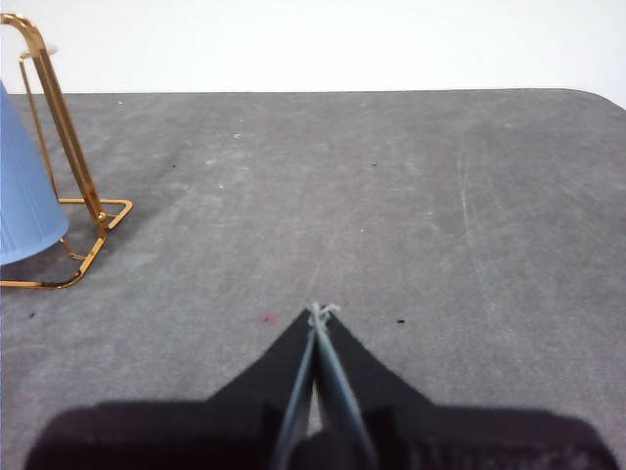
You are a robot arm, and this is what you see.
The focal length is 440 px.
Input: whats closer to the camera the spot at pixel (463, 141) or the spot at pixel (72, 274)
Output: spot at pixel (72, 274)
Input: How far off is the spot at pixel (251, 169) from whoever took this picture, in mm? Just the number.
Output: 480
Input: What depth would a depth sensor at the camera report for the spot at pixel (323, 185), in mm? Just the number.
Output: 450
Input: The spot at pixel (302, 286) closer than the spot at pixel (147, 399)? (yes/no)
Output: No
